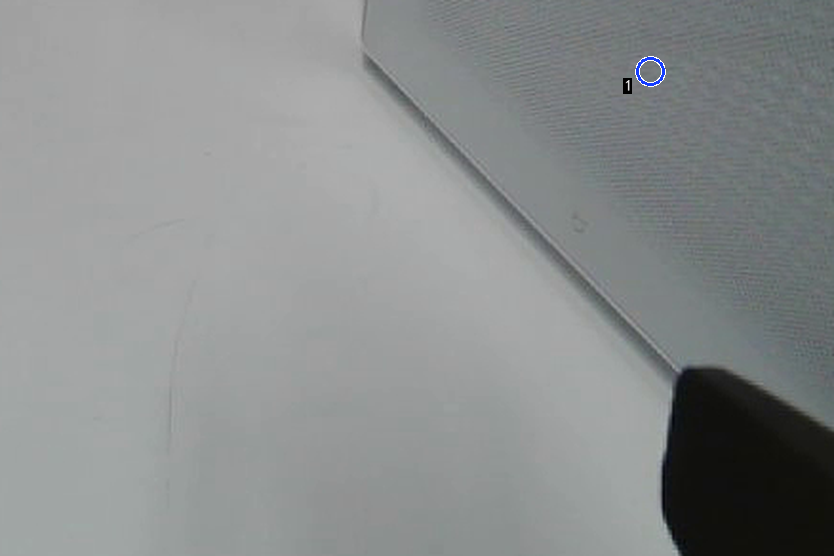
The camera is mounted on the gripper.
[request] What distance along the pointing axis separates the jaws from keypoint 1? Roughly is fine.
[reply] 0.24m.
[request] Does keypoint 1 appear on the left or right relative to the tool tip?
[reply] Right.
